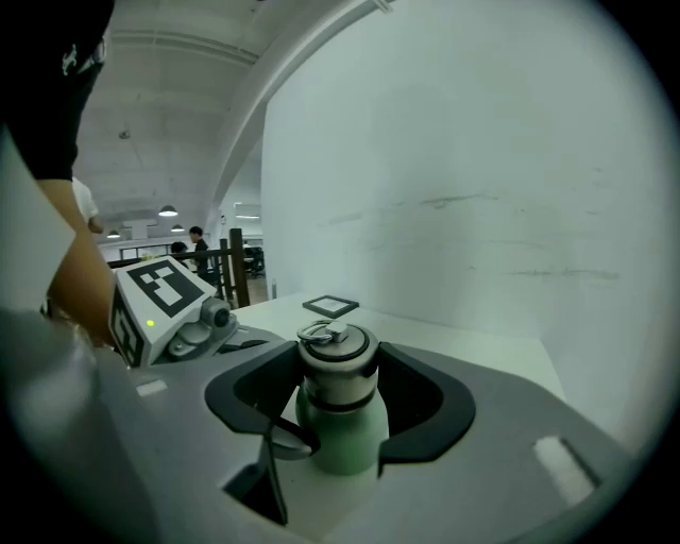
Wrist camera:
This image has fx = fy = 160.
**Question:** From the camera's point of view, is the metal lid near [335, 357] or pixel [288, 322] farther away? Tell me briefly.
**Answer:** I think pixel [288, 322].

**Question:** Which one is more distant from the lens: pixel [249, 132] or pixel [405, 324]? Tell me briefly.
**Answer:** Pixel [249, 132] sits farther back.

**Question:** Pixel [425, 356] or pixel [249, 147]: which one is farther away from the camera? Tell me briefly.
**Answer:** That would be pixel [249, 147].

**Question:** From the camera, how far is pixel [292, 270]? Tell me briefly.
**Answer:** Pixel [292, 270] sits about 758 mm away.

